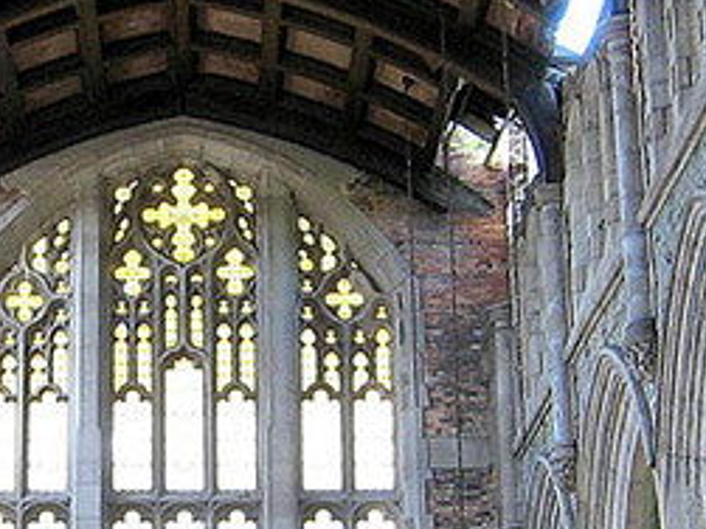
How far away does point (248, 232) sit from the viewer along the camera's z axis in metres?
30.4

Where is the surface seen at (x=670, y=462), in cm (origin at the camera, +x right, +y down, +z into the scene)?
(253, 158, 2006)

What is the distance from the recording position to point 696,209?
18.5 m

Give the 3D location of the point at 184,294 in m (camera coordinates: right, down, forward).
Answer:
(-2.05, 0.36, 30.11)

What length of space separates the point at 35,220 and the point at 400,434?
5149mm

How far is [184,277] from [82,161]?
1.91m

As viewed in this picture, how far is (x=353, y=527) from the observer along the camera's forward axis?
2962 centimetres

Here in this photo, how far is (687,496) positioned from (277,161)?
11887mm

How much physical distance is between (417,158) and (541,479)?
16.0ft

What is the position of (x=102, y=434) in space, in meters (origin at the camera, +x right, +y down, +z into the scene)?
(-2.98, 2.03, 29.49)

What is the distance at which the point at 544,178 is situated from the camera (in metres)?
26.5

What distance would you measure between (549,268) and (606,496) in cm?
328

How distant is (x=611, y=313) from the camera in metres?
22.6

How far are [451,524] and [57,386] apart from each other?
197 inches

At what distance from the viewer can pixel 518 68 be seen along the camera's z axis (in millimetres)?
26536

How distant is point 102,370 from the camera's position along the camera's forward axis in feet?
97.6

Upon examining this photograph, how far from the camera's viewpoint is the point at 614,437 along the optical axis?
2324 cm

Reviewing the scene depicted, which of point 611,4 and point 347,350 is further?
point 347,350

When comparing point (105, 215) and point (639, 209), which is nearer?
point (639, 209)

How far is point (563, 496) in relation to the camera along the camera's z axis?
24.9 meters

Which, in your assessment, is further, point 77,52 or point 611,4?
point 77,52
